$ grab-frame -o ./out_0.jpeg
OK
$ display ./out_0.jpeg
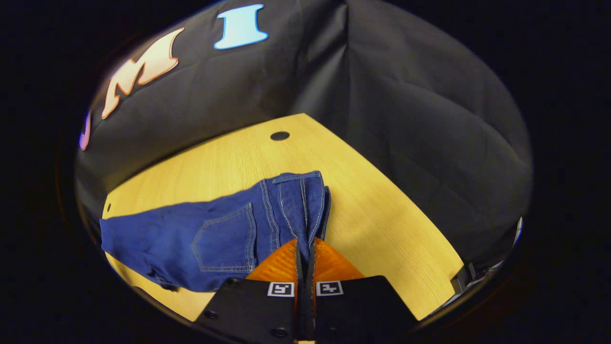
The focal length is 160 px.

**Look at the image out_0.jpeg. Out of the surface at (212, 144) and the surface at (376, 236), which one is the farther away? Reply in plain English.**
Between the surface at (376, 236) and the surface at (212, 144), the one that lies farther from the camera is the surface at (212, 144).

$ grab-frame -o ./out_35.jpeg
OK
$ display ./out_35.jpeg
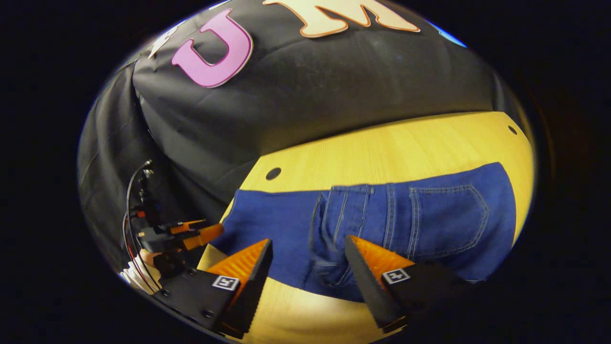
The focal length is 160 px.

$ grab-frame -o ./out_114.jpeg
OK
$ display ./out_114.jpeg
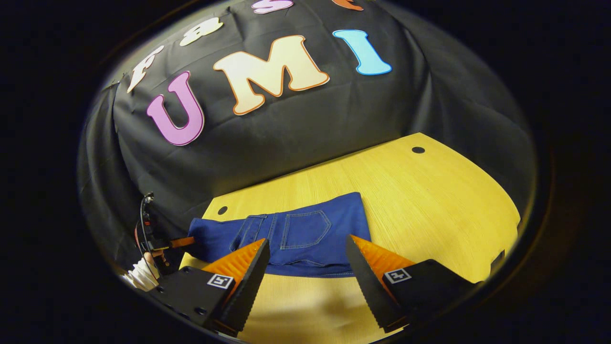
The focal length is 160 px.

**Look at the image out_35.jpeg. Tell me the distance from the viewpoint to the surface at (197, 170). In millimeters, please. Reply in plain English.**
The surface at (197, 170) has a depth from the camera of 610 millimeters.

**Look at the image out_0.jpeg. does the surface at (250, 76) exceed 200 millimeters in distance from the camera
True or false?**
true

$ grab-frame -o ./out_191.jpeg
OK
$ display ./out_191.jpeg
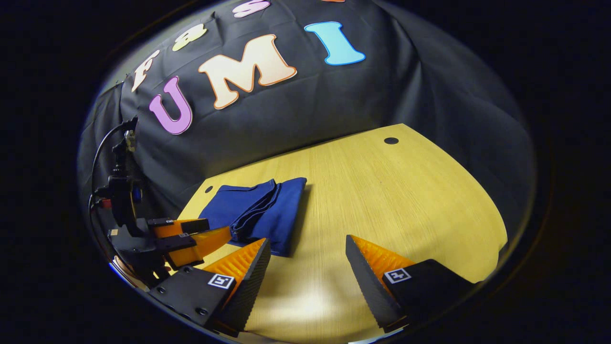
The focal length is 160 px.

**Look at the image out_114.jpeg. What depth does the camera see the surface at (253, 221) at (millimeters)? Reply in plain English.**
The image puts the surface at (253, 221) at a depth of 420 millimeters.

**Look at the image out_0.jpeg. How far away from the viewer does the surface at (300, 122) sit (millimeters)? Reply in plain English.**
Along the camera's viewing axis, the surface at (300, 122) is 481 millimeters out.

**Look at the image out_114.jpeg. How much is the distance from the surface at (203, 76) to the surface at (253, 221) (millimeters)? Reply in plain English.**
distance from the surface at (203, 76) to the surface at (253, 221) is roughly 637 millimeters

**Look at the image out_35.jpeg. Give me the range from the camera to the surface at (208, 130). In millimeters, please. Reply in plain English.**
The estimated depth of the surface at (208, 130) from the camera is 488 millimeters.

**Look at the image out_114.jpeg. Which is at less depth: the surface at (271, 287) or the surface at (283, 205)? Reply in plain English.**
Of the surface at (271, 287) and the surface at (283, 205), the shallower in depth is the surface at (271, 287).

